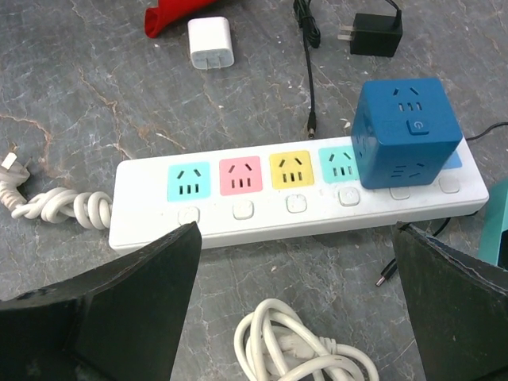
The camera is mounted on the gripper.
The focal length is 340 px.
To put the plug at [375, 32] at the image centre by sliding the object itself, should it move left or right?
Left.
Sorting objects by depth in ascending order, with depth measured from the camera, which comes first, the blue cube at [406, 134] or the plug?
The blue cube.
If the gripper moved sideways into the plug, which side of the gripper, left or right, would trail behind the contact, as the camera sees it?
Left.
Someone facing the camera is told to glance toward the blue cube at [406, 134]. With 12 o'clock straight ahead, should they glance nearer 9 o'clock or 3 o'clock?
9 o'clock.
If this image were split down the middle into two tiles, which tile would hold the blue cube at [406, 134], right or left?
Right.
